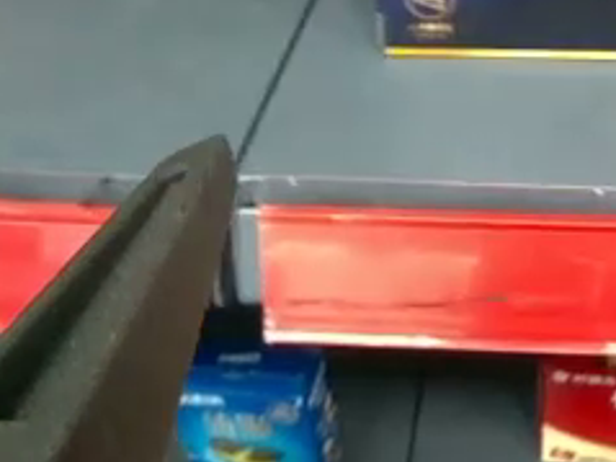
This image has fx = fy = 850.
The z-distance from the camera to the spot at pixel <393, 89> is 277mm.
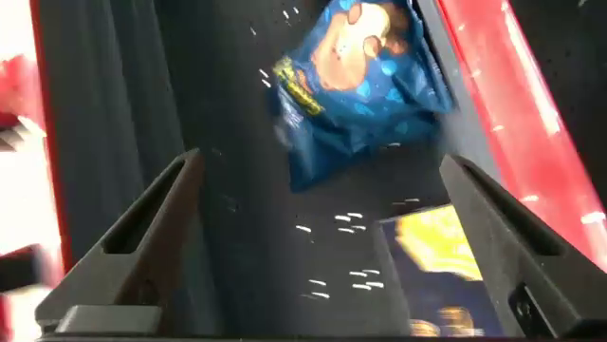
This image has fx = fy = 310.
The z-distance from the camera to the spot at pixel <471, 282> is 285mm.
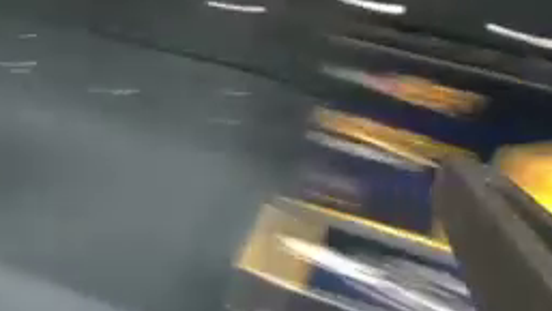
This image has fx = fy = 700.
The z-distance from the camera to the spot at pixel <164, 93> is 457mm.
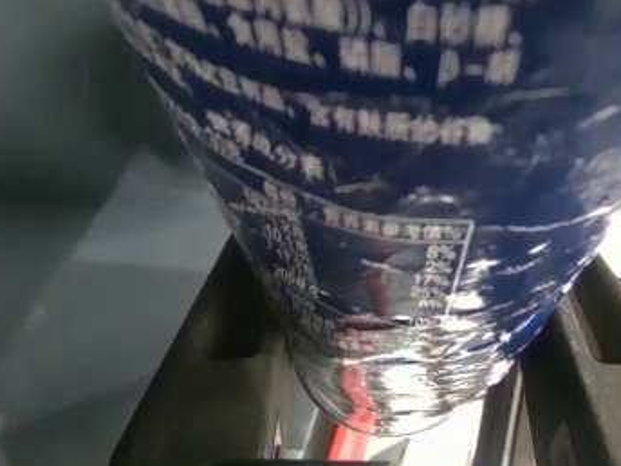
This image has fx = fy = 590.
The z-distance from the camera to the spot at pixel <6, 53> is 327mm.
